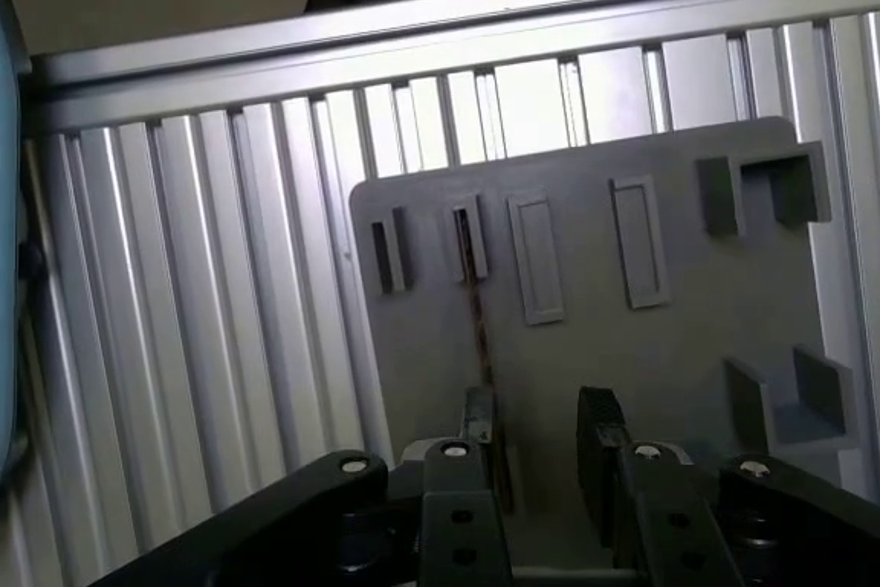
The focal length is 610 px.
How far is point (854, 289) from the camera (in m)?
0.284
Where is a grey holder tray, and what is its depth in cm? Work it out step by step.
Pixel: (643, 265)
Endpoints: (383, 388), (817, 318)
Apparent size = √((817 − 383)² + (388 − 318)²) = 440 px
True size ≈ 20.5 cm
Depth = focal length × true size / apparent size = 610 × 20.5 / 440 = 28.4 cm
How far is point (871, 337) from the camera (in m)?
0.285
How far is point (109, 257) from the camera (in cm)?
28.9
